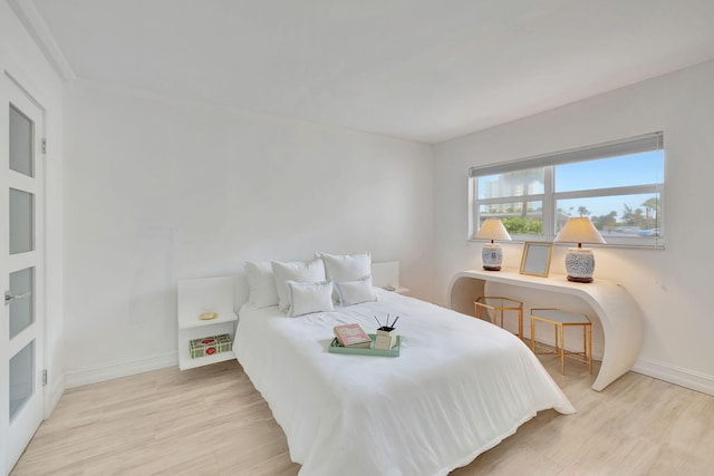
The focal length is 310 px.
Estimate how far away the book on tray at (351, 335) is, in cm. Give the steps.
Edge pixels: (335, 337), (368, 334)
True size ≈ 20.1 cm
Apparent size = √((368 - 335)² + (337 - 334)²) = 33 px
Distance = focal length × true size / apparent size = 310 × 20.1 / 33 = 188.8 cm
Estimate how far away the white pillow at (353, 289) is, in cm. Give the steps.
Edge pixels: (338, 295), (374, 288)
True size ≈ 34.0 cm
Apparent size = √((374 - 338)² + (295 - 288)²) = 37 px
Distance = focal length × true size / apparent size = 310 × 34.0 / 37 = 284.9 cm
